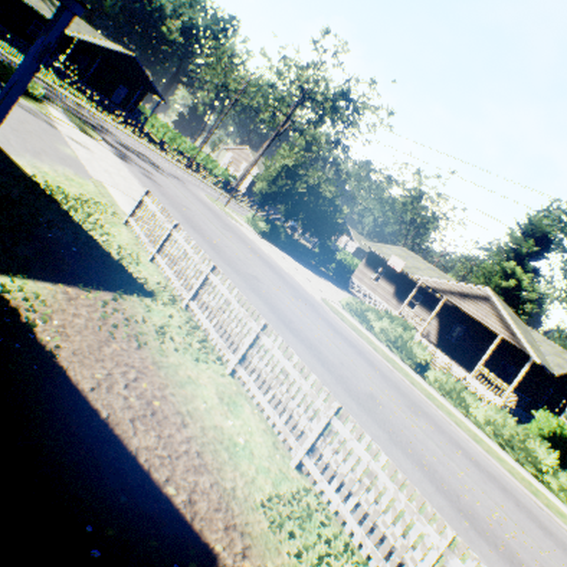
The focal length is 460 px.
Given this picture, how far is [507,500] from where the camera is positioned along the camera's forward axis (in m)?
13.7

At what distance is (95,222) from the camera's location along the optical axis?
13275 mm

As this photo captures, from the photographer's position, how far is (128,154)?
30656 millimetres

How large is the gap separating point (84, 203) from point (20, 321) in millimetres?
7940

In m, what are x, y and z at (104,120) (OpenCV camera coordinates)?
(-14.96, -14.04, 40.82)

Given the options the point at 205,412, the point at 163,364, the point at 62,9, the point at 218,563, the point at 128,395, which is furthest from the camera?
the point at 62,9

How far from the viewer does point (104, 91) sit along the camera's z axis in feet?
188

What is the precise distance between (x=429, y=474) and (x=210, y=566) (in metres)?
8.10

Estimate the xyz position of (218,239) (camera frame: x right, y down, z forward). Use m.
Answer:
(-3.06, -2.21, 22.99)

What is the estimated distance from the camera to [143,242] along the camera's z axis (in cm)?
1393

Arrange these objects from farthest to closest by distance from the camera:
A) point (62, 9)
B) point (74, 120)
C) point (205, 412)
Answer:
1. point (74, 120)
2. point (62, 9)
3. point (205, 412)

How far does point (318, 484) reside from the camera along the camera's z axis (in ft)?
24.7

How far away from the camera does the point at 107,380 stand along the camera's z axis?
699 cm

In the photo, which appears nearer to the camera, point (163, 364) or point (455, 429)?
point (163, 364)

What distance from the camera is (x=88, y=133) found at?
27.2m

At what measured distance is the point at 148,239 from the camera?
13782 millimetres

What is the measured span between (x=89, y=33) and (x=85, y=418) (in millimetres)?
62146

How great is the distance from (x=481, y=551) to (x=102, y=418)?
316 inches

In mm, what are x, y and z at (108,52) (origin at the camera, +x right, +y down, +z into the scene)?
(-18426, -24925, 50926)

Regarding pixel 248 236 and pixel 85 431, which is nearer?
pixel 85 431

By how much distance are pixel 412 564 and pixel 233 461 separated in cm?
282

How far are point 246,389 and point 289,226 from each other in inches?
2267

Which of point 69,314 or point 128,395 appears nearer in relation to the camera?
point 128,395
